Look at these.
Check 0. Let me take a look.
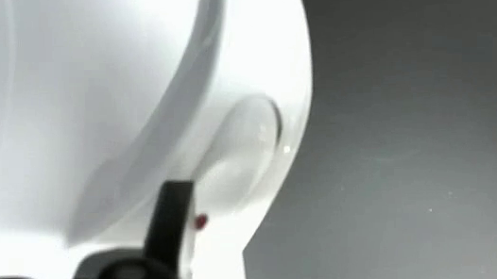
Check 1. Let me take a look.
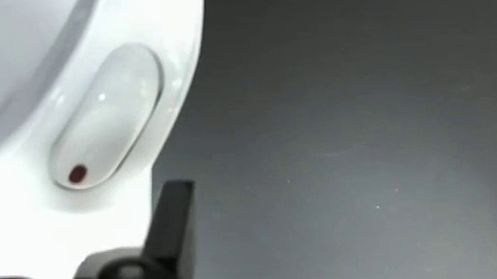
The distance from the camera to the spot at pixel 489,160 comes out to 47.5 cm.
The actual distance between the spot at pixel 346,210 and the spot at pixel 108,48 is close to 35.3 cm.
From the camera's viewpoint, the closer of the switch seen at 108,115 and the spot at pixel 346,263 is the switch seen at 108,115.
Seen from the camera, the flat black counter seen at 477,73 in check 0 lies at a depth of 39.6 cm.
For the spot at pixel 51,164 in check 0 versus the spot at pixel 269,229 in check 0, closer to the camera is the spot at pixel 51,164 in check 0.
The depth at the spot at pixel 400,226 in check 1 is 52.5 cm.
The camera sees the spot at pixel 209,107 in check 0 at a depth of 17.0 cm.
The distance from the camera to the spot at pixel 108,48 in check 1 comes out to 17.0 cm.
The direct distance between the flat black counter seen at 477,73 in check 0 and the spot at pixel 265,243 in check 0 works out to 19.4 cm.
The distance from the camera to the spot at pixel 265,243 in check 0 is 49.8 cm.
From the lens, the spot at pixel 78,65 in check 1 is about 16.3 cm away.
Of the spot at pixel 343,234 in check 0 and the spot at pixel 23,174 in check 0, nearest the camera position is the spot at pixel 23,174 in check 0.
